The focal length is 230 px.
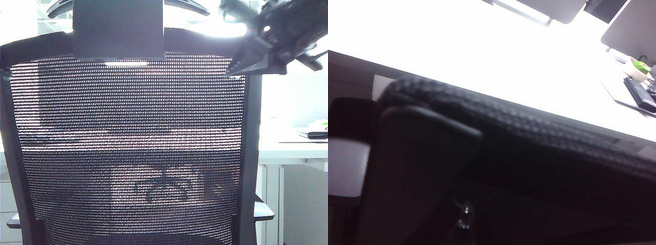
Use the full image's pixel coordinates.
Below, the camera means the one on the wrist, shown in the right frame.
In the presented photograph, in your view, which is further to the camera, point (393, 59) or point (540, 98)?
point (540, 98)

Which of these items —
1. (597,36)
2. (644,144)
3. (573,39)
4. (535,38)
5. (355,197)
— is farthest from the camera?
(597,36)

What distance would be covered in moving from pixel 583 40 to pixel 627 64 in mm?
245

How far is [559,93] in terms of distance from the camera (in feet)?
2.116

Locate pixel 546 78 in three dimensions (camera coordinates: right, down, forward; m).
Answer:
(0.145, -0.130, 0.673)

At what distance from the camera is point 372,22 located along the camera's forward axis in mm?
471

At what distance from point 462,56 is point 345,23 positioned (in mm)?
230

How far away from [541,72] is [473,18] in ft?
0.903

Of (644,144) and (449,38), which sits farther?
(644,144)

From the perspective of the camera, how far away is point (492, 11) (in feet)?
2.808

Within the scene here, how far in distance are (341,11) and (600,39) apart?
3.857 feet

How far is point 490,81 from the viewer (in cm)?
52.2

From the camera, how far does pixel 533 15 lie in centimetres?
108.2

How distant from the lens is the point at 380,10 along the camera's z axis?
517mm

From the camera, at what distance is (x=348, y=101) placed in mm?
484

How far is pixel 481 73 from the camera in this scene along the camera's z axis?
530 mm

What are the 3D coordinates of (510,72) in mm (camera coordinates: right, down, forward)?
(37, -130, 595)
